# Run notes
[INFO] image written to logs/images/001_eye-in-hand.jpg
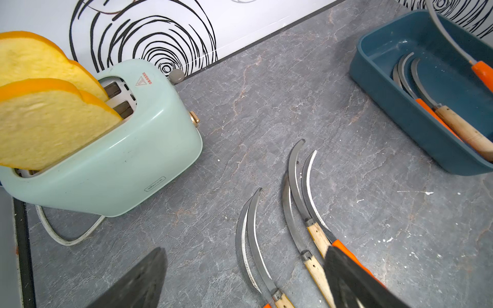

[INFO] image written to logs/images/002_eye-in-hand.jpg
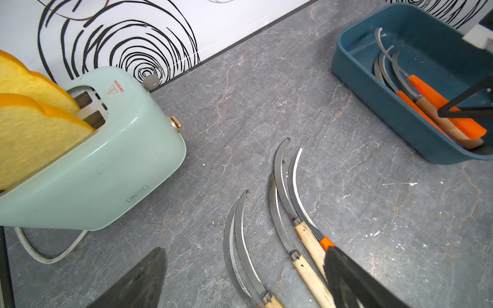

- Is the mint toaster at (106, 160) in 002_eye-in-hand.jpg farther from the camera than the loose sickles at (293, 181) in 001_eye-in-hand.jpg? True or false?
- false
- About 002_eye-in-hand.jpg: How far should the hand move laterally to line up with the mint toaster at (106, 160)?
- 0.175 metres left
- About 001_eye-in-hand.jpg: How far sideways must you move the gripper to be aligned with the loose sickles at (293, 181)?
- 0.096 metres right
